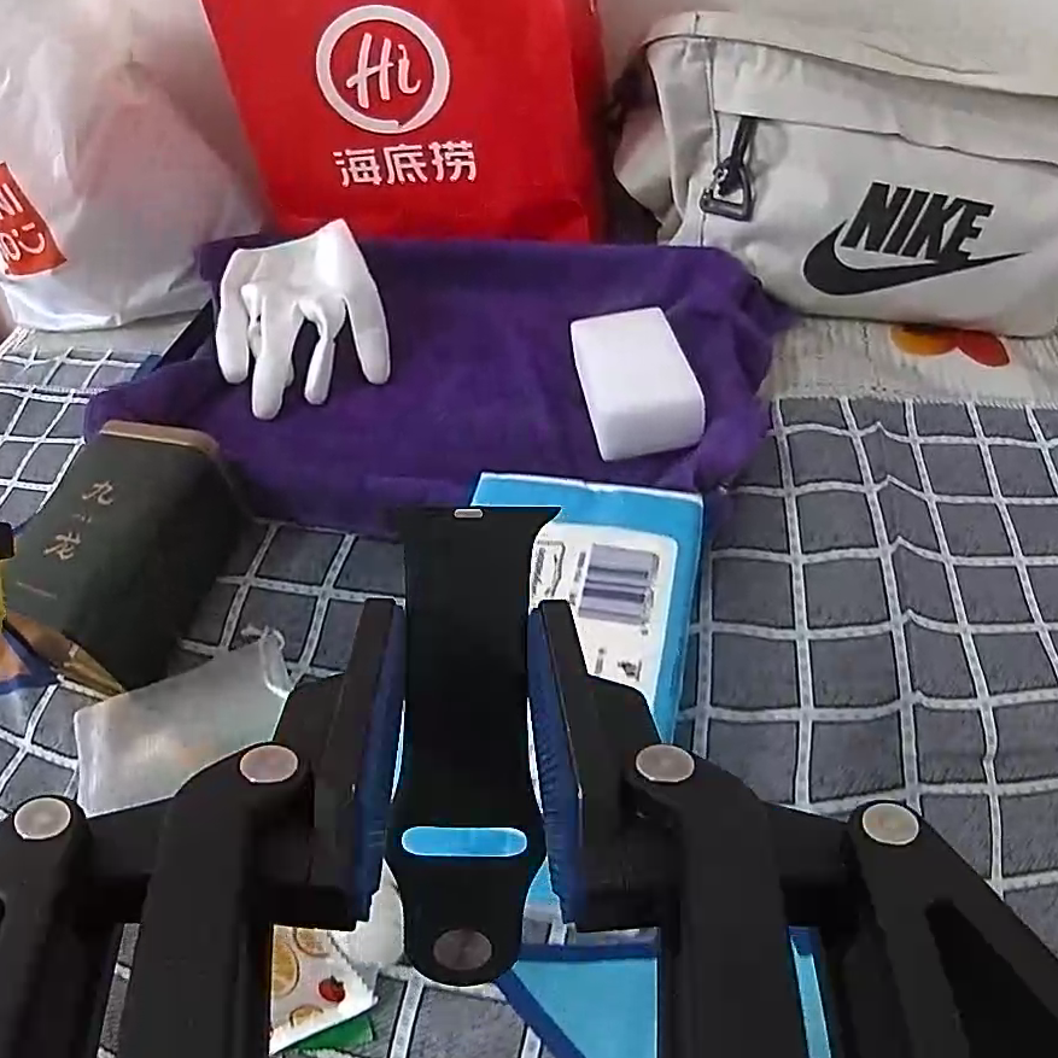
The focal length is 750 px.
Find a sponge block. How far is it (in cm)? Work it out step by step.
Pixel: (635, 376)
Edge pixels: (584, 395), (692, 368)
Size in pixels = √((692 - 584)² + (395 - 368)²) = 111 px
Physical size ≈ 5.3 cm
Distance = focal length · physical size / size in pixels = 750 · 5.3 / 111 = 35.8 cm
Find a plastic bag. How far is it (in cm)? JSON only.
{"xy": [86, 186], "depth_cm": 42.1}
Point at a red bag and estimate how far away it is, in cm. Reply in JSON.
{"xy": [407, 33], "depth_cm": 38.6}
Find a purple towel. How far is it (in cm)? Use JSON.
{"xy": [481, 392], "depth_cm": 41.0}
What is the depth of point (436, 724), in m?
0.110
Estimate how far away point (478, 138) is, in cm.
42.7
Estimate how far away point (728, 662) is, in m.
0.278
